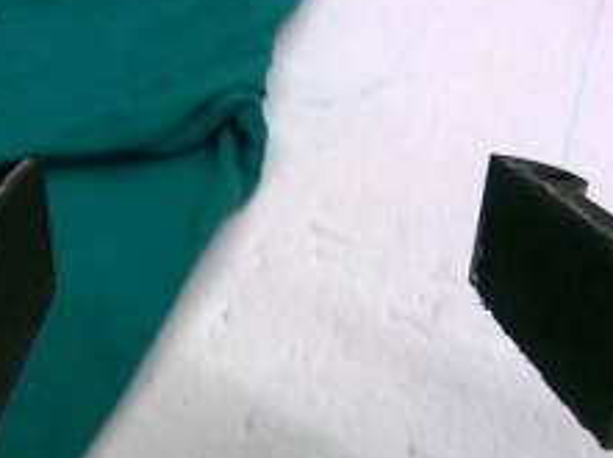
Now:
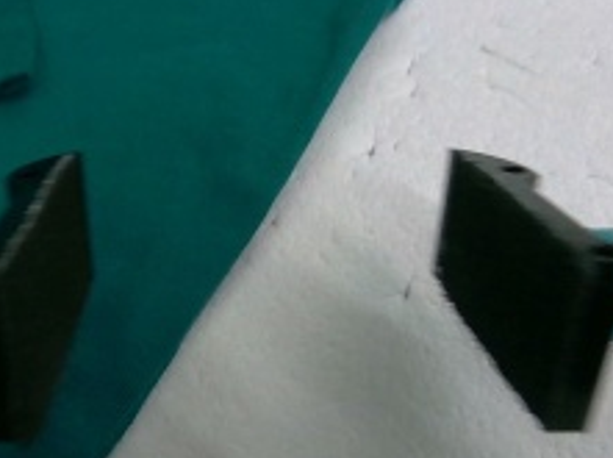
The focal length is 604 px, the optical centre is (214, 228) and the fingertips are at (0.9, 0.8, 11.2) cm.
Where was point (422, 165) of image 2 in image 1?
[263, 322]
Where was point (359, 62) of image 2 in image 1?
[217, 247]
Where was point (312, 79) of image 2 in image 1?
[173, 263]
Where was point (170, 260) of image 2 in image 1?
[63, 416]
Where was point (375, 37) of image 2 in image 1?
[224, 227]
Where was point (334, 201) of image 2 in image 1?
[194, 357]
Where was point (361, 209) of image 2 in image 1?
[215, 362]
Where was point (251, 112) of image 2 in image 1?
[129, 294]
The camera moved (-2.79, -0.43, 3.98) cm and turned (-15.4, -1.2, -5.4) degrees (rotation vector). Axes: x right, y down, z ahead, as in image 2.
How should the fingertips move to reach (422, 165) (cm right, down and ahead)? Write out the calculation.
Same point in image 1: (263, 322)
Lens distortion: small
Corrected for the turn = (263, 322) rotated by (15.4, 1.2, 5.4) degrees = (274, 164)
Shift in x = 274 - 422 = -148 px
Pixels from centre = 274 - 214 = 60 px
Depth = (focal length * move right - pixels from centre * move ahead) / shift = (604 * (-2.79) - 60 * 3.98) / (-148) = (-1685.16 - 238.8) / (-148) = -1923.96 / (-148) = 13.0 cm
Right of the camera = (x - centre x) * depth / focal length = (422 - 214) * 13.0 / 604 = 4.5 cm
Down from the camera = (y - centre y) * depth / focal length = (165 - 228) * 13.0 / 604 = -1.4 cm
Offset = (right, down, depth) - fingertips = (4.5, -1.4, 13.0) - (0.9, 0.8, 11.2) = (3.6, -2.2, 1.8) cm
Would the fingertips close on that exact spot? no
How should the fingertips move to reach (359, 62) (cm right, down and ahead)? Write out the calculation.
Same point in image 1: (217, 247)
Lens distortion: small
Corrected for the turn = (217, 247) rotated by (15.4, 1.2, 5.4) degrees = (236, 83)
Shift in x = 236 - 359 = -123 px
Pixels from centre = 236 - 214 = 22 px
Depth = (focal length * move right - pixels from centre * move ahead) / shift = (604 * (-2.79) - 22 * 3.98) / (-123) = (-1685.16 - 87.56) / (-123) = -1772.72 / (-123) = 14.4 cm
Right of the camera = (x - centre x) * depth / focal length = (359 - 214) * 14.4 / 604 = 3.5 cm
Down from the camera = (y - centre y) * depth / focal length = (62 - 228) * 14.4 / 604 = -4.0 cm
Offset = (right, down, depth) - fingertips = (3.5, -4.0, 14.4) - (0.9, 0.8, 11.2) = (2.6, -4.8, 3.2) cm
Would the fingertips close on that exact spot? no
